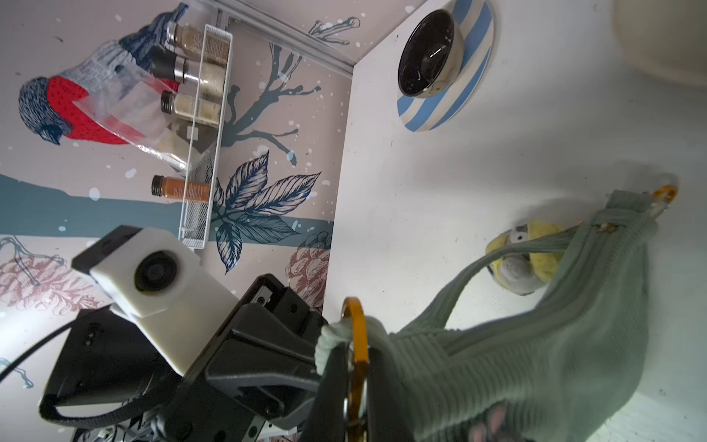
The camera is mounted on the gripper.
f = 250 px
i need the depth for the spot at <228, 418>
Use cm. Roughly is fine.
15 cm from the camera.
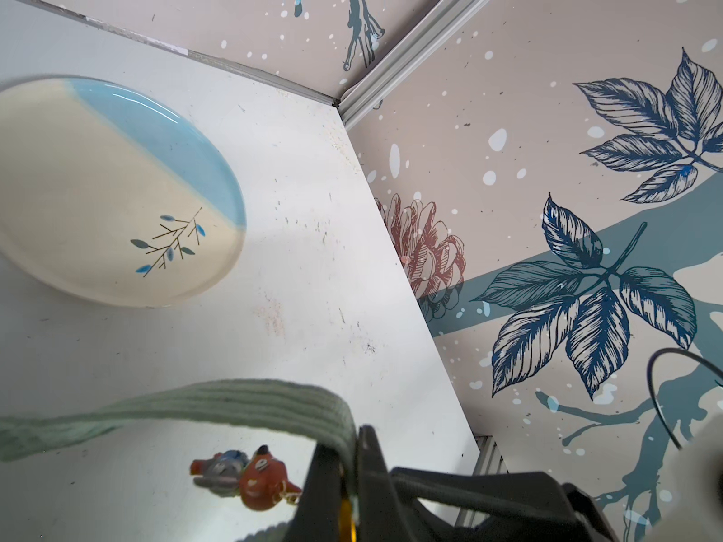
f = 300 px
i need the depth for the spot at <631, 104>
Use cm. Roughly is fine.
44 cm from the camera.
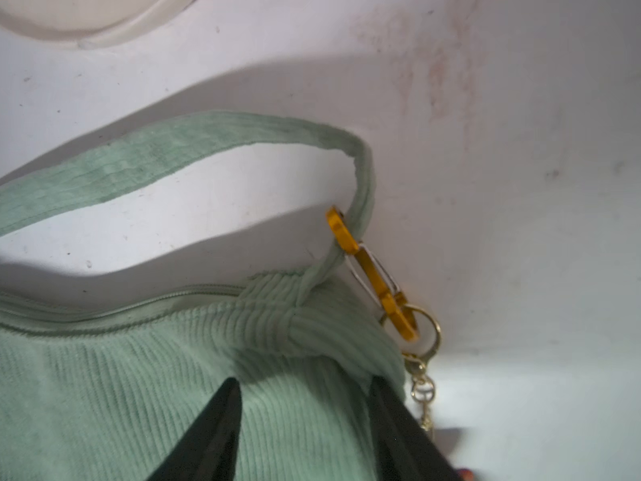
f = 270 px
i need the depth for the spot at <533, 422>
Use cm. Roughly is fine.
11 cm from the camera.
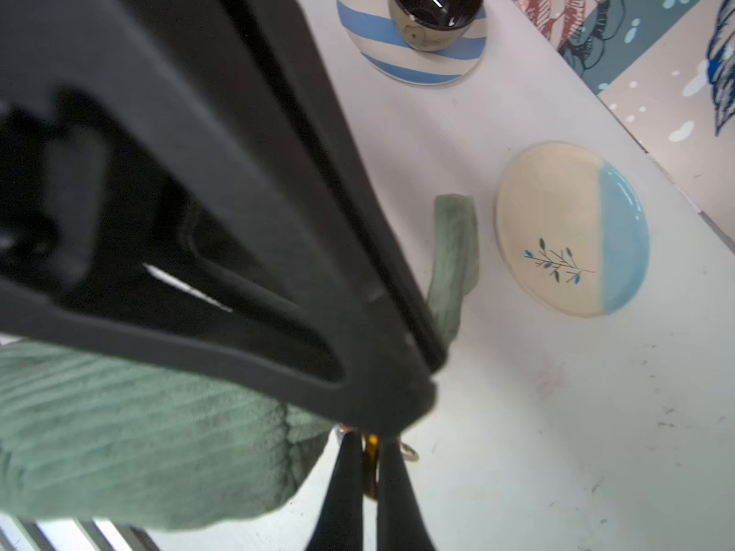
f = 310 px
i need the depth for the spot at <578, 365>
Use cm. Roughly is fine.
36 cm from the camera.
